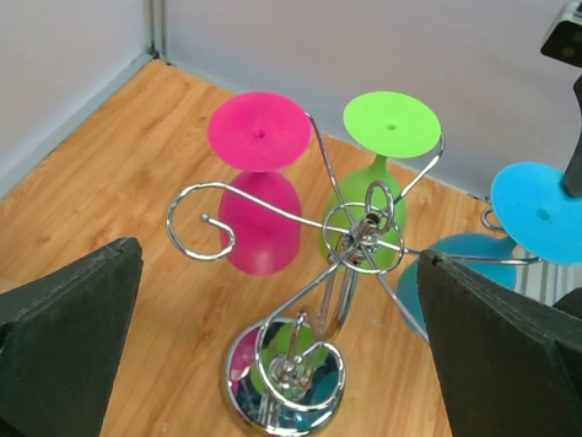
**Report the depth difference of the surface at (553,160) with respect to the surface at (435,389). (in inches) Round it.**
Around 6 in deeper.

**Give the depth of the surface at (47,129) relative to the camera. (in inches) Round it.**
About 28 in from the camera.

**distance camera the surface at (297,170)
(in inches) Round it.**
Roughly 31 in.

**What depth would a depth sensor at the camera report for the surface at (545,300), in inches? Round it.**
Depth: 28 in.

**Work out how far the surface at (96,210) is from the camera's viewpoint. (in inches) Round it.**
Depth: 26 in.

